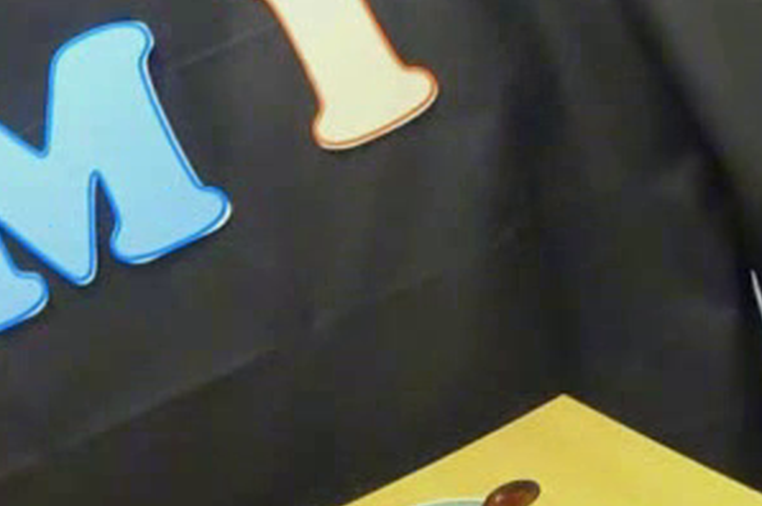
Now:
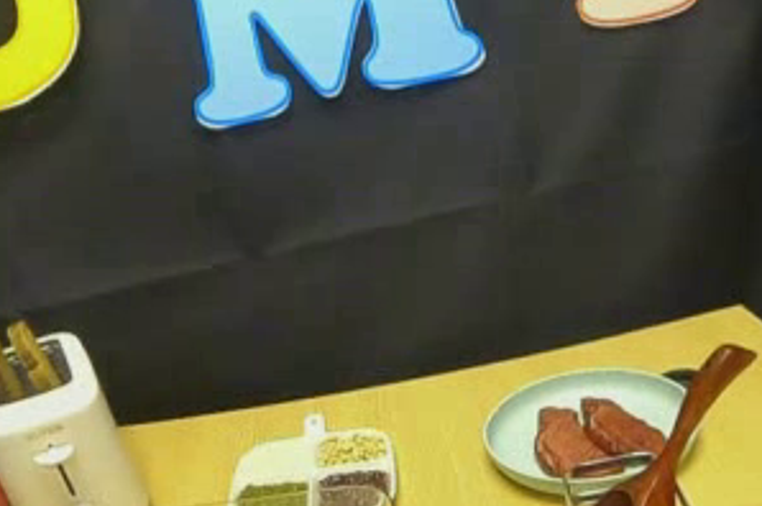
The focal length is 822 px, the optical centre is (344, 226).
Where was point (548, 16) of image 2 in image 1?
[285, 151]
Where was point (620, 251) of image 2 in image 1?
[427, 371]
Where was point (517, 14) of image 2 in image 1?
[254, 156]
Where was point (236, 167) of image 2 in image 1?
[11, 371]
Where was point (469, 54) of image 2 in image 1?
[213, 210]
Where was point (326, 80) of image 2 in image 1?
[77, 267]
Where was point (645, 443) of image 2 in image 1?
out of view
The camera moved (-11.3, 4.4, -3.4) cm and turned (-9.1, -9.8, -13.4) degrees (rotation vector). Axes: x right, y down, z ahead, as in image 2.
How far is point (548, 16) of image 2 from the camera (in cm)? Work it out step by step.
In image 1: (285, 151)
Lens distortion: too large to triangulate
Depth by eye ≈ 91.3 cm
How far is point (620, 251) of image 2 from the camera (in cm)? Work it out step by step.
In image 1: (427, 371)
Lens distortion: too large to triangulate
Depth by eye ≈ 97.7 cm
